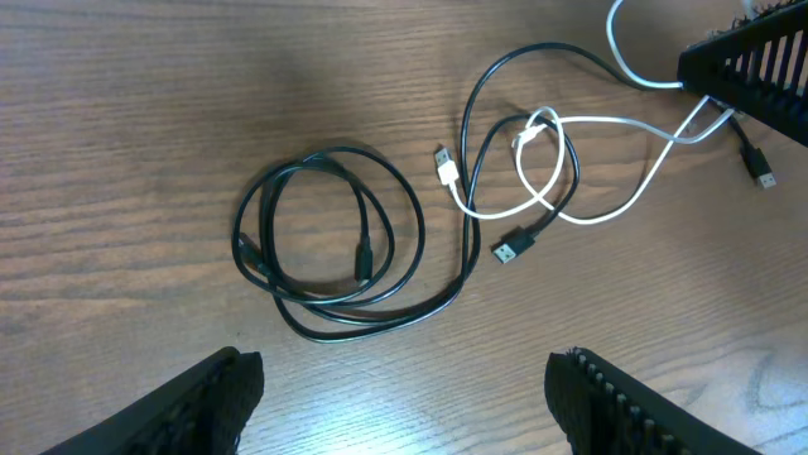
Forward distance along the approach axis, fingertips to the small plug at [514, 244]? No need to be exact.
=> 21 centimetres.
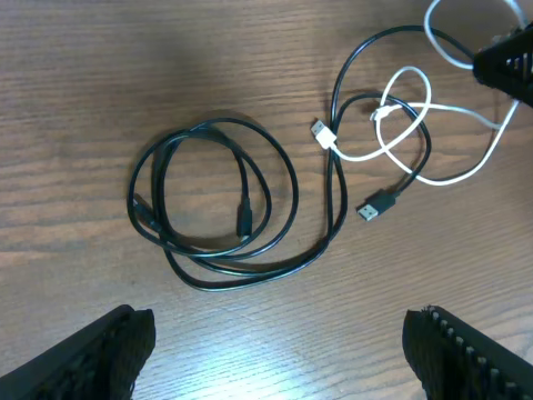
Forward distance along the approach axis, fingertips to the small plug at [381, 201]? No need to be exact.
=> 22 centimetres.
